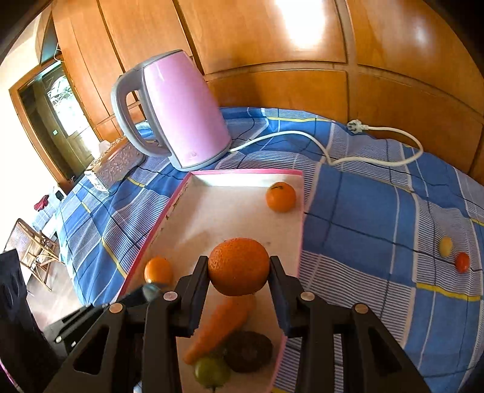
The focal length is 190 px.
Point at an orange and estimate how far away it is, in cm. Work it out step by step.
Pixel: (239, 261)
Edge pixels: (207, 267), (269, 267)
Apparent span = 269 − 207 = 62 px
Real span ≈ 3.5 cm
Depth = focal length × real span / apparent span = 190 × 3.5 / 62 = 10.7 cm
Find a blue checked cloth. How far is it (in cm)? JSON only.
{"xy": [375, 224], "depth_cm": 19.2}
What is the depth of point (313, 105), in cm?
34.9
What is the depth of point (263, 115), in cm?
40.6
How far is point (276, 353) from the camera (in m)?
0.13
